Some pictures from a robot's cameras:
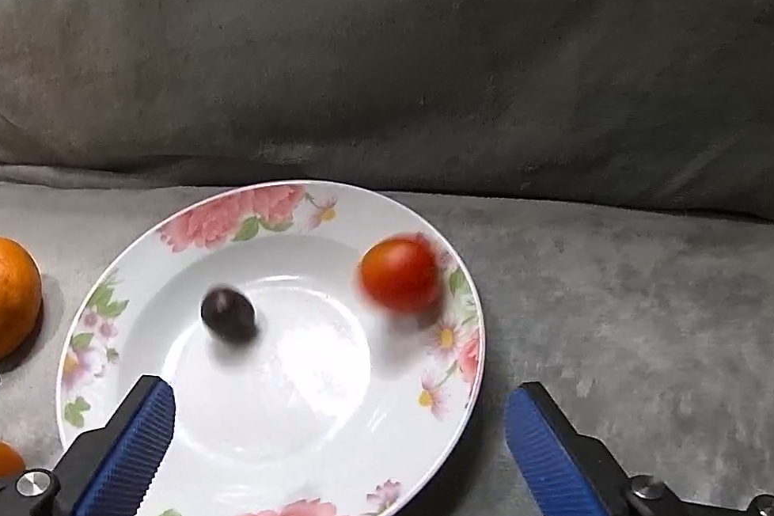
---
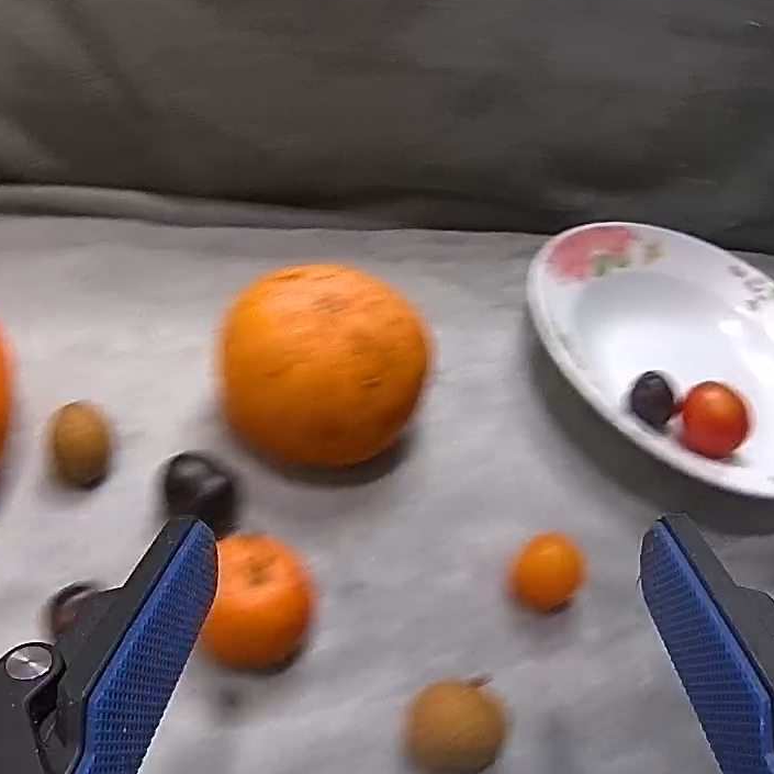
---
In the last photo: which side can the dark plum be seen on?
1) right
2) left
1)
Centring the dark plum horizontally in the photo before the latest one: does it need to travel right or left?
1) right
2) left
1)
